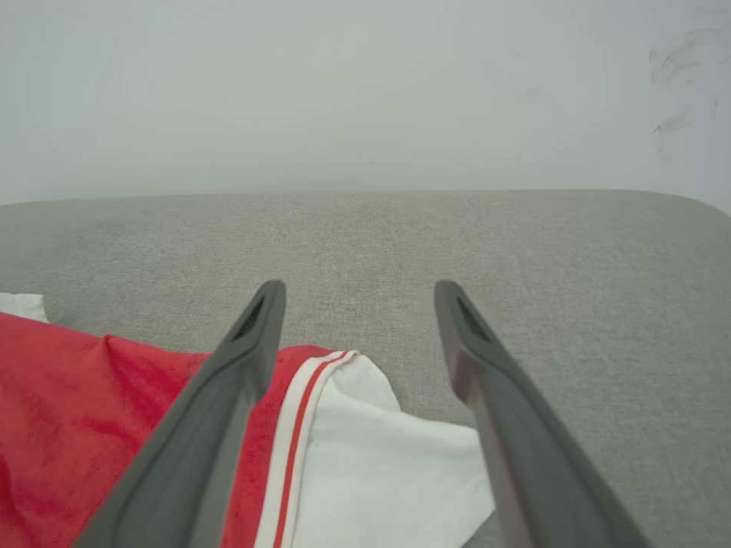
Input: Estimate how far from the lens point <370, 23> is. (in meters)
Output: Roughly 0.497 m from the viewpoint.
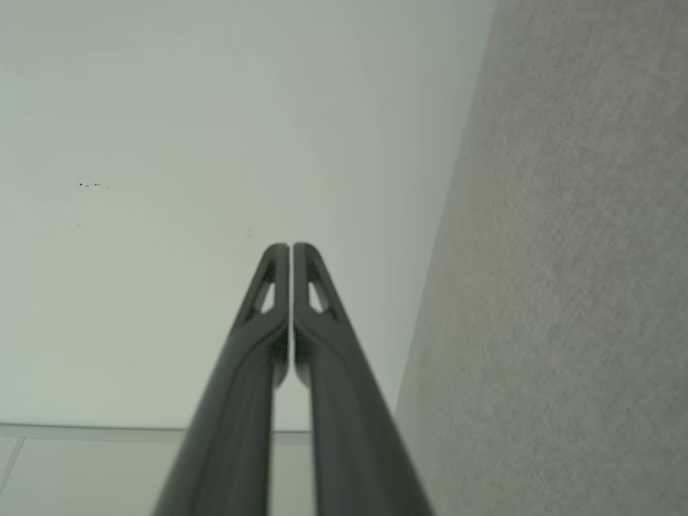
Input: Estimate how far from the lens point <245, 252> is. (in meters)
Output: Roughly 0.744 m from the viewpoint.
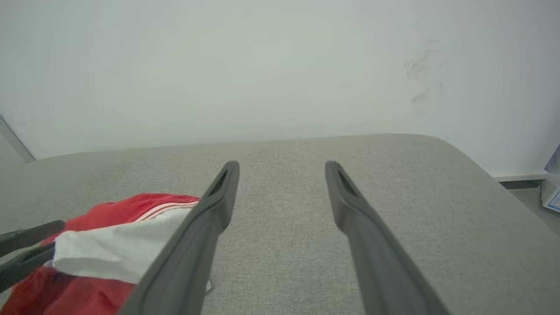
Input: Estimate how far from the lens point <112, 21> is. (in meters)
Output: Roughly 0.539 m from the viewpoint.
